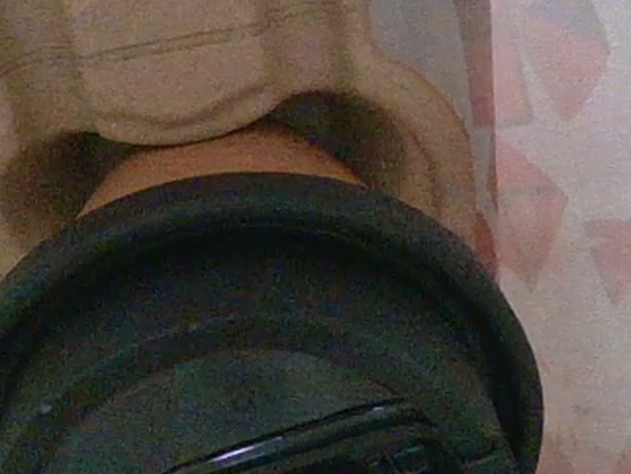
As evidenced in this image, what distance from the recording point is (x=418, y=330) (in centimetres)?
8.6

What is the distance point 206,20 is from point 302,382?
0.06m

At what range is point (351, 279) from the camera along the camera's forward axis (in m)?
0.09

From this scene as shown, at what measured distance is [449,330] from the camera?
90 millimetres

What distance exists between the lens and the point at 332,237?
0.09 meters

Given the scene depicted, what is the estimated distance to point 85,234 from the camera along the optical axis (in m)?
0.09

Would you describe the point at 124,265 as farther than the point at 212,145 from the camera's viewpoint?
No

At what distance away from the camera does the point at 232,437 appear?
0.08 meters

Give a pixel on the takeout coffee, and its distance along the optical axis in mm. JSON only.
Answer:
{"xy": [247, 451], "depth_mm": 80}

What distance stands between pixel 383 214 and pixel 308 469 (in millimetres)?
30

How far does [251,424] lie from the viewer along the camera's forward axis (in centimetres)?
8.0

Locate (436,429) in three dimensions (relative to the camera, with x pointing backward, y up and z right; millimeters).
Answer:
(-84, -21, 13)

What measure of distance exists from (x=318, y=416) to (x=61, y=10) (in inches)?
2.72

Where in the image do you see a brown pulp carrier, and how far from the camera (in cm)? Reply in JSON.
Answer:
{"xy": [181, 0], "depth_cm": 10.9}

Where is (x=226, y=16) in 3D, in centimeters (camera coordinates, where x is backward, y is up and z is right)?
(-11.1, 3.2, -1.3)

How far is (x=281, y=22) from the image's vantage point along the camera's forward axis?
4.46 inches

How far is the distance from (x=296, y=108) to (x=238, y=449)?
0.213 feet

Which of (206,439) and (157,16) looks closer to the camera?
(206,439)
